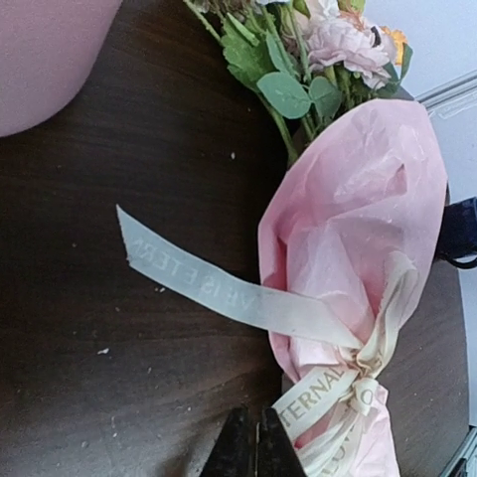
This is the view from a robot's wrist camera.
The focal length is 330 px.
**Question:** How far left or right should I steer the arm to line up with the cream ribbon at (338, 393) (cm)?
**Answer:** right: 5 cm

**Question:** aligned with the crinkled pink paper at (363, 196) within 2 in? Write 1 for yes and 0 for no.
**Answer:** 0

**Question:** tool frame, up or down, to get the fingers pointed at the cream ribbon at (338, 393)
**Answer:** down

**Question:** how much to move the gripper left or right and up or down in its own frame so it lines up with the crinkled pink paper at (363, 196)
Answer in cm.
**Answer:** right: 6 cm; up: 4 cm

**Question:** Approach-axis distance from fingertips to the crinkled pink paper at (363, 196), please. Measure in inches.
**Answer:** 5 in

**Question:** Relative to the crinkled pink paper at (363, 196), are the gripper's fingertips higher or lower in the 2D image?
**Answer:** lower

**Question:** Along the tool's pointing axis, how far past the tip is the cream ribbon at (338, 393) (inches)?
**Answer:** 3 in

